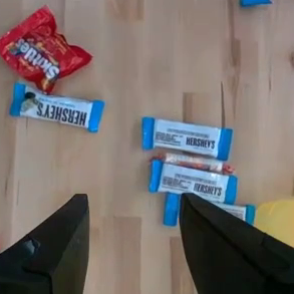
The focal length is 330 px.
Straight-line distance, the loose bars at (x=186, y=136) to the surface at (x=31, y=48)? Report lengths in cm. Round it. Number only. 19
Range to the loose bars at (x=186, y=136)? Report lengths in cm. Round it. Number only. 35
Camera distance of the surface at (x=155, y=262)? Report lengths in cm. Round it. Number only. 34
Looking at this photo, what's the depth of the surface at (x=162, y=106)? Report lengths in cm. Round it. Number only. 36
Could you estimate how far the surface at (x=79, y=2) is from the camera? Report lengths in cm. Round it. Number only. 36
